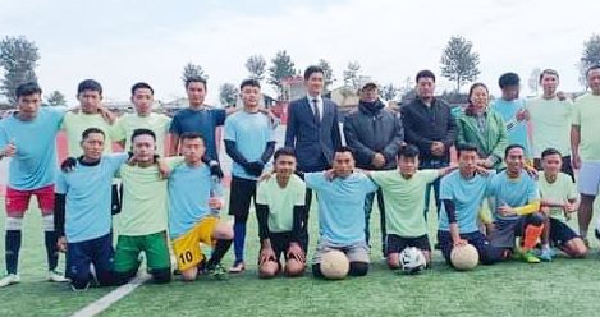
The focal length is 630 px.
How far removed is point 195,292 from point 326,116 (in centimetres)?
208

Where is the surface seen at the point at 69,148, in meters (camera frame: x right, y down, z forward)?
(-2.02, -0.09, 5.70)

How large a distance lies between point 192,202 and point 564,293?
309 centimetres

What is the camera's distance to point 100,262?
17.5ft

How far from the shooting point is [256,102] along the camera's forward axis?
19.3 feet

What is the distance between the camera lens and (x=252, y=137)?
585 cm

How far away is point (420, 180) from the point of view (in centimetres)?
563

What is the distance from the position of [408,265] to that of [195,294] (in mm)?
1723

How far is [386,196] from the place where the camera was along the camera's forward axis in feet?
18.7

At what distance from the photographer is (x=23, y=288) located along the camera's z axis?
5.43 m

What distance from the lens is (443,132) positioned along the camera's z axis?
20.0ft

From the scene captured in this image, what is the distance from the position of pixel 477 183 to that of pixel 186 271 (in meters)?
2.69

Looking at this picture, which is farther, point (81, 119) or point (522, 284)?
point (81, 119)

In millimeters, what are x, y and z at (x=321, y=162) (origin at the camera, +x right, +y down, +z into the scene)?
(209, 42, 5958)

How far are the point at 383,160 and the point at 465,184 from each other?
79 centimetres

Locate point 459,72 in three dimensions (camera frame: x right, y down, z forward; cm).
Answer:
(1355, -732, 5233)

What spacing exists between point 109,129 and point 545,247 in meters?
4.13

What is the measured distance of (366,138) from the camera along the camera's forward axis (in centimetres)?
600

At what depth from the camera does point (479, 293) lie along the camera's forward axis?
4375 mm

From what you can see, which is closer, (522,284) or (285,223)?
(522,284)
